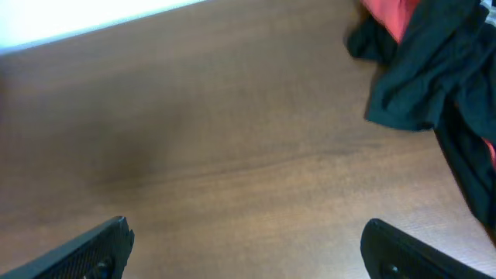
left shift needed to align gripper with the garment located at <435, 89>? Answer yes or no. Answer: No
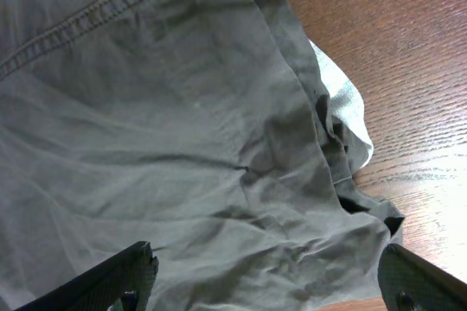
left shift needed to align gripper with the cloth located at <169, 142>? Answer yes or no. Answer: Yes
